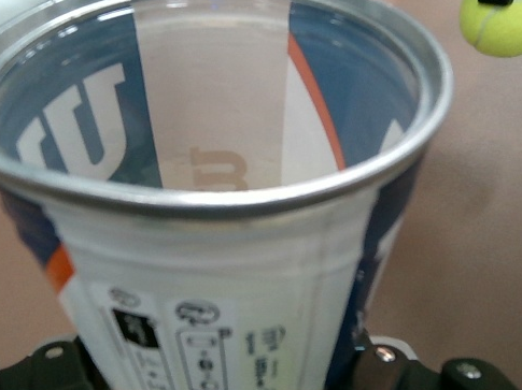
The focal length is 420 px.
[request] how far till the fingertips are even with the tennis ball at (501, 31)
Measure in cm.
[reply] 16.6 cm
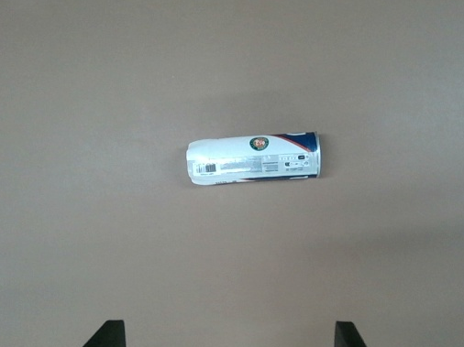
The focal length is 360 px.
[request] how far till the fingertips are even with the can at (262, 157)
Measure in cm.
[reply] 39.9 cm
